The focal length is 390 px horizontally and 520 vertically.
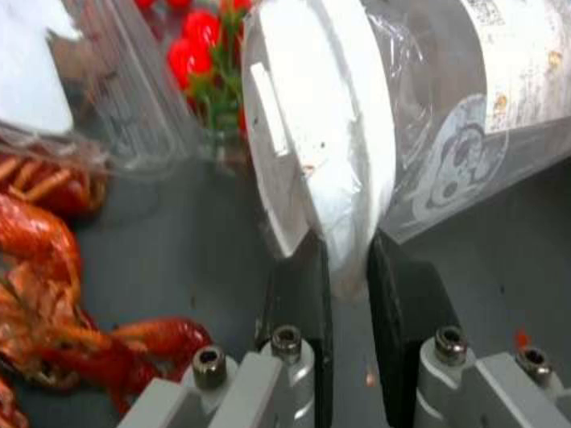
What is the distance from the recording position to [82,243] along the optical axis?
7.28 inches

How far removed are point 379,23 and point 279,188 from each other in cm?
5.2

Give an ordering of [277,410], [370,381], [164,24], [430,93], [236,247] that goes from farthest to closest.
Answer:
[164,24], [236,247], [370,381], [430,93], [277,410]

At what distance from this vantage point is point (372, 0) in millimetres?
128

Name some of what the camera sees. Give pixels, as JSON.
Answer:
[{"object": "clear grey cup", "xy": [490, 85]}]

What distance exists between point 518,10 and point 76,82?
7.90 inches

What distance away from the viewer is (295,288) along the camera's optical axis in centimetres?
10.3

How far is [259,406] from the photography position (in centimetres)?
6.9

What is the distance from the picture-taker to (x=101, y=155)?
0.559ft

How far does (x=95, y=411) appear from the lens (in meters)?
0.14

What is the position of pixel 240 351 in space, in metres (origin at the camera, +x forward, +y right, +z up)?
(0.159, -0.018, -0.043)

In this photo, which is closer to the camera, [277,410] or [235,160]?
[277,410]

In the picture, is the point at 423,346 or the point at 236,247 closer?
the point at 423,346

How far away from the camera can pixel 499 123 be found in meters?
0.14

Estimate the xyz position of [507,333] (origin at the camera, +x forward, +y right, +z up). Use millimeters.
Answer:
(174, 105, -42)

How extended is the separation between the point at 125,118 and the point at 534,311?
0.693 ft

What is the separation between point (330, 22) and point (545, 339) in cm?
15.2

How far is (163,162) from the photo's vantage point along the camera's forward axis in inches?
7.40
